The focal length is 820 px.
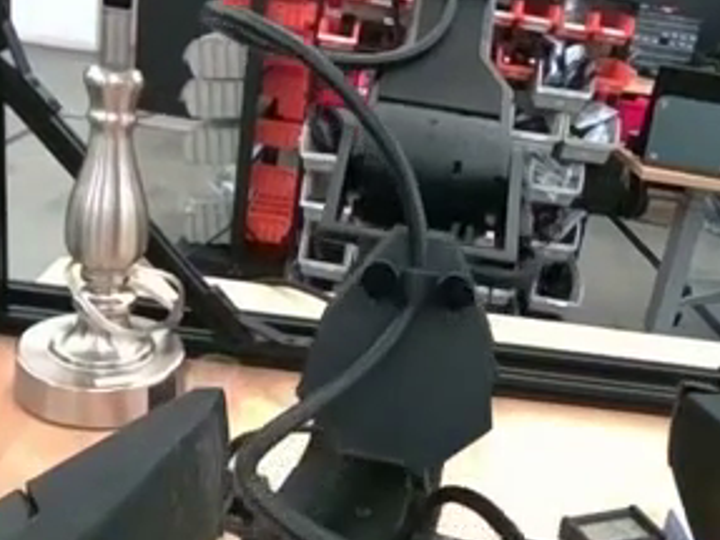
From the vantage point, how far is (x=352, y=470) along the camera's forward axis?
28.1cm

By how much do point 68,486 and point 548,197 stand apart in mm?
2142

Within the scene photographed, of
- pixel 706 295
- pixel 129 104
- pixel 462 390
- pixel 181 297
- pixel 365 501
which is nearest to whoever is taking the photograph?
pixel 462 390

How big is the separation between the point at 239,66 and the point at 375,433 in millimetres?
2328

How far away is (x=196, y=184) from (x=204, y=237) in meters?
0.336

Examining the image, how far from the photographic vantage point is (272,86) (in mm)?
2469

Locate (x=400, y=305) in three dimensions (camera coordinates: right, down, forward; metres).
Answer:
(0.013, 0.011, 0.254)

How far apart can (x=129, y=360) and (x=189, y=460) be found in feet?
1.701

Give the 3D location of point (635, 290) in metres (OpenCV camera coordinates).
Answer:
(1.056, 0.077, 3.090)

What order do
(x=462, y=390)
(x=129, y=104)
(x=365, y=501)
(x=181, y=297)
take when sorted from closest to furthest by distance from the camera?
1. (x=462, y=390)
2. (x=365, y=501)
3. (x=129, y=104)
4. (x=181, y=297)

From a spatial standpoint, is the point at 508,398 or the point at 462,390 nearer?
the point at 462,390

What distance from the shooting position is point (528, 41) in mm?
2025

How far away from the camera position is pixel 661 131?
2.034 meters

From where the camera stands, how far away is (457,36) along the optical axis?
0.342 m

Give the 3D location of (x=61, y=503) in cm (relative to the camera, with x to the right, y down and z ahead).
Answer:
(-2.6, 2.0, 7.0)

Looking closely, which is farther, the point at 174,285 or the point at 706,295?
the point at 706,295

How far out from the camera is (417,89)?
32.8 cm

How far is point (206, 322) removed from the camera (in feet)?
2.197

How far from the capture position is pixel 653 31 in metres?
3.719

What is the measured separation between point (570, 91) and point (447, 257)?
189.4 centimetres

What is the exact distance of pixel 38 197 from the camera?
9.707ft

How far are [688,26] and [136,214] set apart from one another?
385.1cm
